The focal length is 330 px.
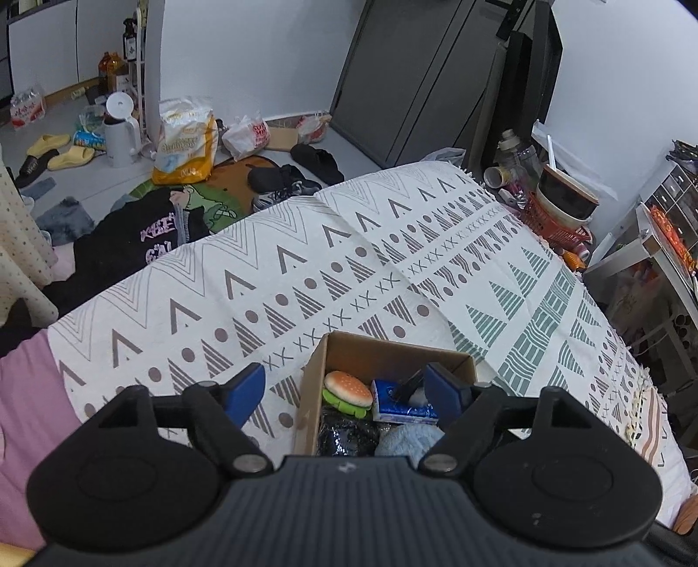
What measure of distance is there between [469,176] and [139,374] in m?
0.793

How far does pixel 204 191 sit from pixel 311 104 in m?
0.779

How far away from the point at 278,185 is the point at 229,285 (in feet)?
2.689

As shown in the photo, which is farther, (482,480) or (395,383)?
(395,383)

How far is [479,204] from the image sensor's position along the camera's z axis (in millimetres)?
653

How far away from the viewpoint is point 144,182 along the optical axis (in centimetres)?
102.9

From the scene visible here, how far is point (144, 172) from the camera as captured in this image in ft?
3.481

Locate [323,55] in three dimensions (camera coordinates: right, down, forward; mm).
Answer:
(-106, -1103, 1233)

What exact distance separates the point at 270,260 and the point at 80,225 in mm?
944

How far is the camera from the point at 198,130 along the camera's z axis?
3.126 feet

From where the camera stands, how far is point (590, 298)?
1.984 feet

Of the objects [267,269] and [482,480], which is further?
[267,269]

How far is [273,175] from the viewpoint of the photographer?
114.6 centimetres

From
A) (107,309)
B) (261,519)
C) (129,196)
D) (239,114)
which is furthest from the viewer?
(239,114)

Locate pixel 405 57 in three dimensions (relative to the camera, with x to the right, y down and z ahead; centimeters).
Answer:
(26.3, -101.7, 113.6)

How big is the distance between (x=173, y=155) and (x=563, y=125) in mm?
1377

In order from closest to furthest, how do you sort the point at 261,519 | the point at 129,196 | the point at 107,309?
1. the point at 261,519
2. the point at 107,309
3. the point at 129,196

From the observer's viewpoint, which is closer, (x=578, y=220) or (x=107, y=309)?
(x=107, y=309)

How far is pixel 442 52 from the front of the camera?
101.3 centimetres

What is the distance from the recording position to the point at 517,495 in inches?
1.80

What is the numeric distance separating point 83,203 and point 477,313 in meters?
1.330

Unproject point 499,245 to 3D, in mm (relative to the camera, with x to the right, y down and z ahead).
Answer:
(306, -89, 592)

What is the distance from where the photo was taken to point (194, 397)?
86mm
